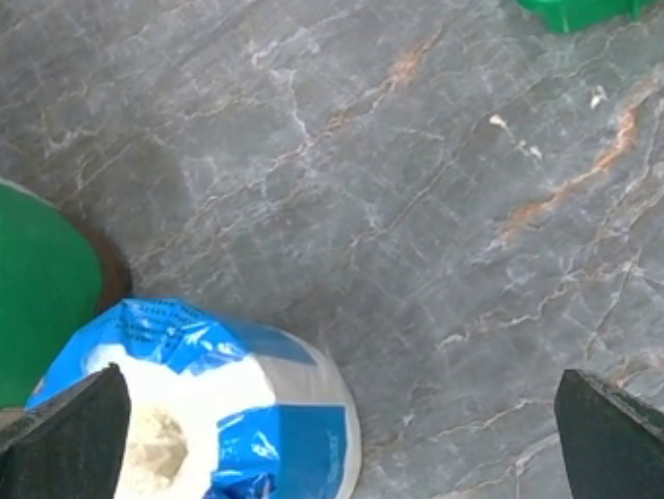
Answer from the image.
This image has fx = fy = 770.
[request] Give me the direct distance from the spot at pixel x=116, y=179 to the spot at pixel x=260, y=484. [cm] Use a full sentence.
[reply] The spot at pixel x=116, y=179 and the spot at pixel x=260, y=484 are 23 centimetres apart.
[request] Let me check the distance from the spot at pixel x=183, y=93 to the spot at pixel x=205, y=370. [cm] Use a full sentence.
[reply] The distance separating the spot at pixel x=183, y=93 and the spot at pixel x=205, y=370 is roughly 21 centimetres.
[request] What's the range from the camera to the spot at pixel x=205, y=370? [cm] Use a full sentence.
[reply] The spot at pixel x=205, y=370 appears at a camera distance of 28 centimetres.
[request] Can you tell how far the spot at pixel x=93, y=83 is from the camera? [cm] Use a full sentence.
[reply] The camera sees the spot at pixel x=93, y=83 at a depth of 46 centimetres.
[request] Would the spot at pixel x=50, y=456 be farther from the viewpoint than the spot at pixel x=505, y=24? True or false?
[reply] false
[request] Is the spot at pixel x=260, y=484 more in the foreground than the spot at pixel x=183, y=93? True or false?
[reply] true
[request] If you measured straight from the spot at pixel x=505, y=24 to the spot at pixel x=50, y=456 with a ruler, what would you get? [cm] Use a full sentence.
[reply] The actual distance between the spot at pixel x=505, y=24 and the spot at pixel x=50, y=456 is close to 33 centimetres.
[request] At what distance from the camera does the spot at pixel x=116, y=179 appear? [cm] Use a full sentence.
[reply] From the lens, the spot at pixel x=116, y=179 is about 44 centimetres away.
